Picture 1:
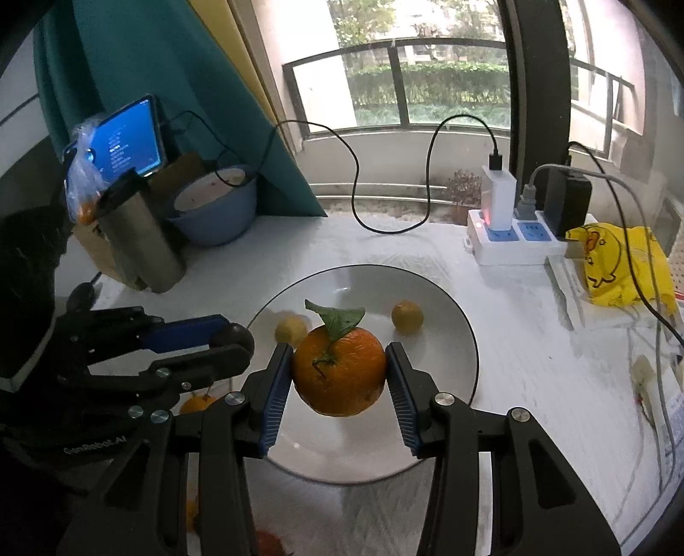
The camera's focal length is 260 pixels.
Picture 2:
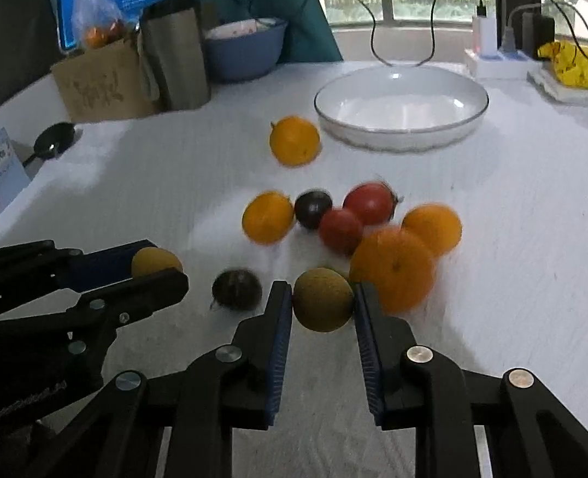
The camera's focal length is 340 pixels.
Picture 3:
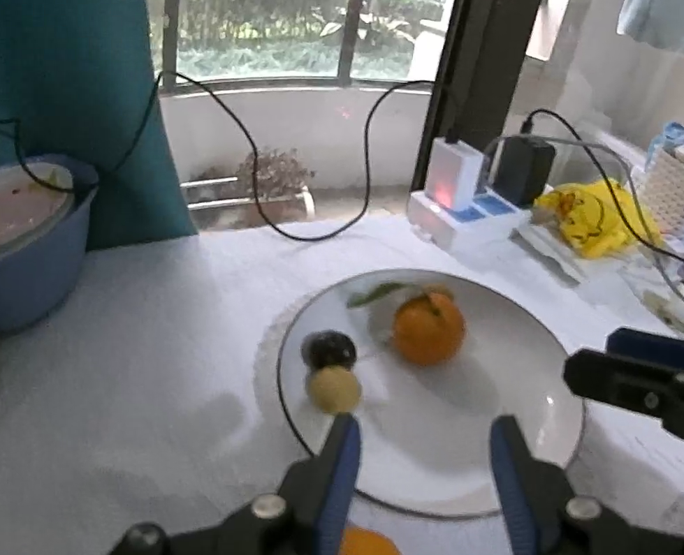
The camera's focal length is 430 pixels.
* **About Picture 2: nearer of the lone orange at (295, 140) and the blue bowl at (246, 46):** The lone orange.
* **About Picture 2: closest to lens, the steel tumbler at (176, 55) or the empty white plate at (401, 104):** The empty white plate.
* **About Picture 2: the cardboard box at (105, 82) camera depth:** 44 cm.
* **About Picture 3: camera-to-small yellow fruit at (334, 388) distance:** 22 cm.
